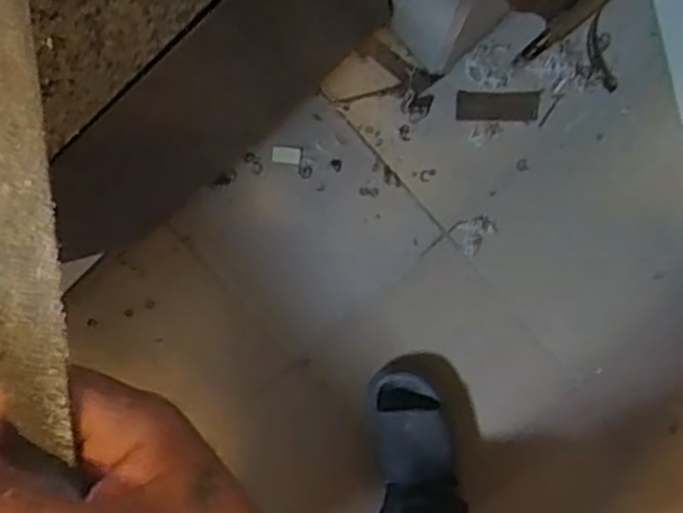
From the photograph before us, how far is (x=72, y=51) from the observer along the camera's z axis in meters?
0.354

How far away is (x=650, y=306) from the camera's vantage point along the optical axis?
3.495 ft

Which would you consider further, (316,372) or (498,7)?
(316,372)

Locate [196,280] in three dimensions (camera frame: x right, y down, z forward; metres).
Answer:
(-0.222, 0.037, 1.109)

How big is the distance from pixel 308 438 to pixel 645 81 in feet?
2.414

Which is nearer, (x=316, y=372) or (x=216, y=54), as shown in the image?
(x=216, y=54)

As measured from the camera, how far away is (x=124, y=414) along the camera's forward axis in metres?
0.218

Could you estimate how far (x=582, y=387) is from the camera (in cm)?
109.5

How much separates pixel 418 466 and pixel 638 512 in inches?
14.12

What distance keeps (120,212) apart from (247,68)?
27.2cm

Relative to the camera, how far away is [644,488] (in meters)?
1.102

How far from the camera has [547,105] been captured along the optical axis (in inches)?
41.22

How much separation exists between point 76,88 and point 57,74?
0.033 meters

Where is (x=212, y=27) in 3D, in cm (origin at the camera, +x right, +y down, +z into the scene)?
(-17.7, -31.4, 99.7)

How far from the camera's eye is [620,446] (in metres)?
1.101

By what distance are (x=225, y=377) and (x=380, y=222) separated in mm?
342

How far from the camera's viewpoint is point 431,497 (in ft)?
3.013

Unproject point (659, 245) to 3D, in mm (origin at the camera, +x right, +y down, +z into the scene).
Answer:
(464, -16, 1056)

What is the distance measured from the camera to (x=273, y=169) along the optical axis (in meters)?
1.075

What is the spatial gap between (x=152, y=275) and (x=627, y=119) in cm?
73.8
